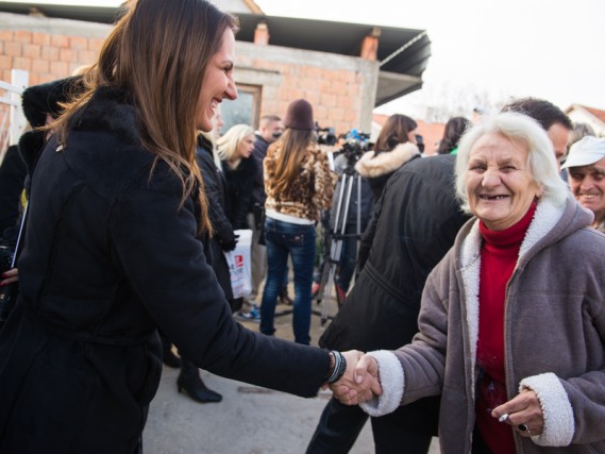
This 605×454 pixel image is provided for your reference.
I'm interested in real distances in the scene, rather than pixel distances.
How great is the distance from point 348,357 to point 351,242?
3471 millimetres

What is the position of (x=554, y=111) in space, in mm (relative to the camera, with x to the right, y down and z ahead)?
(1089, -501, 1994)

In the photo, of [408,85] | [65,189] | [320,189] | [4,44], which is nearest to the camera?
[65,189]

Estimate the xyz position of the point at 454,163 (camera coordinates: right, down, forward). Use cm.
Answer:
(65, -27, 198)

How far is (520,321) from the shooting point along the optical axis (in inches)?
56.9

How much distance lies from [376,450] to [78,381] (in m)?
1.39

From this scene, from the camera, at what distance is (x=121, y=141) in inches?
42.2

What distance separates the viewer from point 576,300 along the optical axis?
1.37 meters

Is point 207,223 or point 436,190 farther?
point 436,190

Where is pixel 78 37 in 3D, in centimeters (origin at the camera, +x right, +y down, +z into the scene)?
(-402, -339, 820)

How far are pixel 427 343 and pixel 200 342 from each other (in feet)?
3.15

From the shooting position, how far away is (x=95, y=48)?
838cm

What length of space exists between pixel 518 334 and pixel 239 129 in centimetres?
337

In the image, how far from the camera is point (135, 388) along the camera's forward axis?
1.26 m

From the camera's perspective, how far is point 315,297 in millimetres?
5841

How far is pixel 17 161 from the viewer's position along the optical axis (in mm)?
2586

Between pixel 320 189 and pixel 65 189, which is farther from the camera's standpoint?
pixel 320 189

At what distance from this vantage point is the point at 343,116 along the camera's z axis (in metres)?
8.86

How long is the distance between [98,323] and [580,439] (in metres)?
1.38

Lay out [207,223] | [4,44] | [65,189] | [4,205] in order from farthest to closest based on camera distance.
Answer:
[4,44] > [4,205] > [207,223] > [65,189]

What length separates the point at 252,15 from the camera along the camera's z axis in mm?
8633

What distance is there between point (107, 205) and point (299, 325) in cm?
313

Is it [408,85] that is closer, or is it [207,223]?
[207,223]
